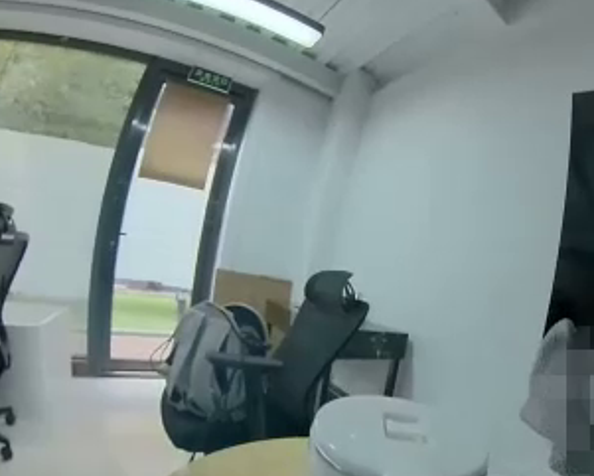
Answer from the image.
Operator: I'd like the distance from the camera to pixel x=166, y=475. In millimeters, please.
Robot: 1221 mm
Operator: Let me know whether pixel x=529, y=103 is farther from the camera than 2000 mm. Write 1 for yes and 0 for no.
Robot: 0
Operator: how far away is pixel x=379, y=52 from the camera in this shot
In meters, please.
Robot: 2.196 m
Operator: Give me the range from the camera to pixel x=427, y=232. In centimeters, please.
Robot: 149.7 cm
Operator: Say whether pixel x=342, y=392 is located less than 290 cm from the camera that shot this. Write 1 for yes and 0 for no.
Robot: 1
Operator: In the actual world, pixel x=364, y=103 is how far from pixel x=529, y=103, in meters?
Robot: 1.498 m
